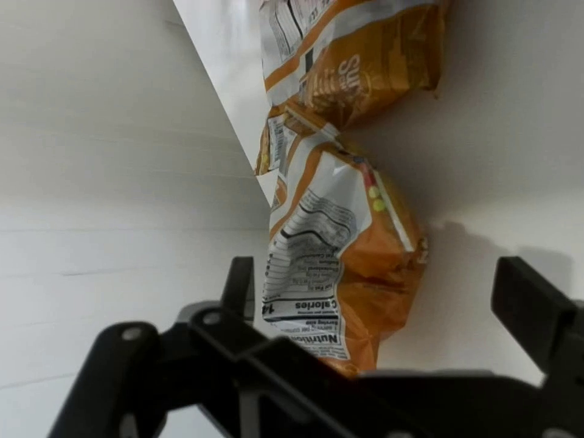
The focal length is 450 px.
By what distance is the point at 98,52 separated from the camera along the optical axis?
0.927 meters

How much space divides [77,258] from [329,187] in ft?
2.168

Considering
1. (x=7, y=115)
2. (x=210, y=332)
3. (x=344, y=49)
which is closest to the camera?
(x=210, y=332)

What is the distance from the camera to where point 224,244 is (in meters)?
0.929

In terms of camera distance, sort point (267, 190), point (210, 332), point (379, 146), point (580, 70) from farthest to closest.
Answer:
point (267, 190), point (379, 146), point (580, 70), point (210, 332)

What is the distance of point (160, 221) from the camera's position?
0.894 metres

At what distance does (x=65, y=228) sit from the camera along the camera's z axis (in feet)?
2.551

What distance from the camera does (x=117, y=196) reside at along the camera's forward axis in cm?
88.6

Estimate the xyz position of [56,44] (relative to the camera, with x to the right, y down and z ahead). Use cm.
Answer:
(-46.3, -34.2, 87.8)

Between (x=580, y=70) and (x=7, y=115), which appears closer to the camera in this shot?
(x=580, y=70)

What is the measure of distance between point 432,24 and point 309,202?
0.329ft

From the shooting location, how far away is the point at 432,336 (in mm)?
228

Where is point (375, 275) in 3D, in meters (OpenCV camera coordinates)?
(0.041, 0.028, 0.220)

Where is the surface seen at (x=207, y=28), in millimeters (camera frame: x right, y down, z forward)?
(-86, -192, 452)

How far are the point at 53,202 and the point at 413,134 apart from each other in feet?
2.457

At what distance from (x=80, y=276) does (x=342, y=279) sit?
24.44 inches

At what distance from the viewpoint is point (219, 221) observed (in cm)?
97.4

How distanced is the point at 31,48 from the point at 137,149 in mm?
274

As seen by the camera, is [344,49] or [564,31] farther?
[344,49]

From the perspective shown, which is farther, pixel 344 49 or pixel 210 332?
pixel 344 49

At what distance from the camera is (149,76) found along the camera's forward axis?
3.349ft

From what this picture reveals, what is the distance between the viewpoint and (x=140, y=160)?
990mm

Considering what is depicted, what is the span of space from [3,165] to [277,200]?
2.478ft
